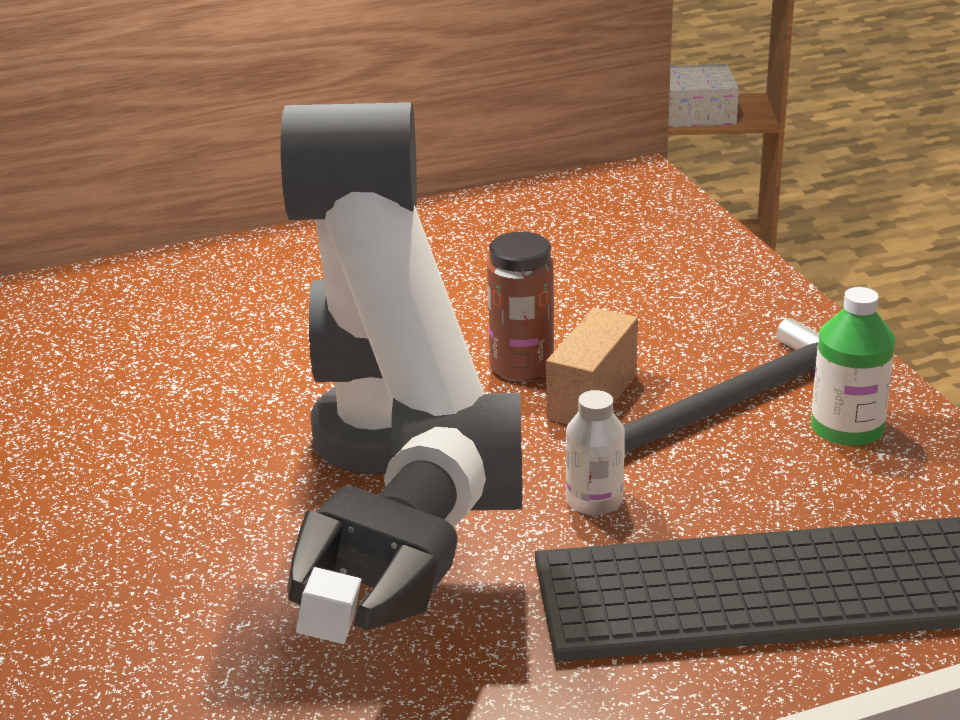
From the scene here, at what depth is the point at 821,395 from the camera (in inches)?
61.33

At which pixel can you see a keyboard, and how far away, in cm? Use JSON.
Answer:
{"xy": [751, 588], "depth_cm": 136.2}

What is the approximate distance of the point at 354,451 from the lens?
60.22 inches

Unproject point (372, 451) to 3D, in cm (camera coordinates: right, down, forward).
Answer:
(-9.9, 8.5, 152.6)

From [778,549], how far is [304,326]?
615 millimetres

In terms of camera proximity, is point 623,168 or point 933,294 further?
point 933,294

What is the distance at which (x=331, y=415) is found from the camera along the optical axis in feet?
5.144

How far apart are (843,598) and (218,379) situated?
0.685 metres

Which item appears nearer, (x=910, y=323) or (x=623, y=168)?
(x=623, y=168)

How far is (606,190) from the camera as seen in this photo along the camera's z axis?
2052 mm

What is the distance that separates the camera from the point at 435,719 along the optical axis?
1265 mm

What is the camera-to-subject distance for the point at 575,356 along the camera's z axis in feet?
5.197

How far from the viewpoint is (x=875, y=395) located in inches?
60.58

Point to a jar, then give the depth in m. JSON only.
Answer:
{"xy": [520, 305], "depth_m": 1.623}

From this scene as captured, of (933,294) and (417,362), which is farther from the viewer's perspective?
(933,294)

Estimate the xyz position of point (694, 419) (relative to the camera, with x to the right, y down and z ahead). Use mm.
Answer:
(206, 57, 1590)

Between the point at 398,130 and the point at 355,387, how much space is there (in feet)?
0.968

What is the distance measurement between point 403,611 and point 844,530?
1.501ft

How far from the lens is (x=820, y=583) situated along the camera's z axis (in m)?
1.365
